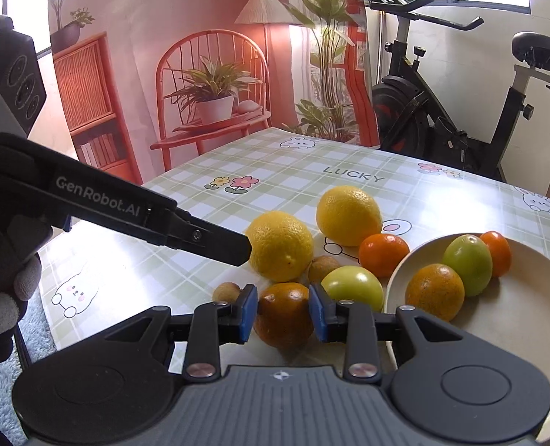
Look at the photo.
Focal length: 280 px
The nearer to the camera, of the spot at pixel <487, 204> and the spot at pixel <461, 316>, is the spot at pixel <461, 316>.
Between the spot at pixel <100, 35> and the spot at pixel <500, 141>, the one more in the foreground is the spot at pixel <100, 35>.
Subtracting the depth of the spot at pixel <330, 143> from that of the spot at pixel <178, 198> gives -0.133m.
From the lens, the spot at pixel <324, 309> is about 0.105m away.
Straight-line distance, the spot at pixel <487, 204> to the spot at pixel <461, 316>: 0.215m.
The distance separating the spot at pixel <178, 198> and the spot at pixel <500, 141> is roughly 1.002m.
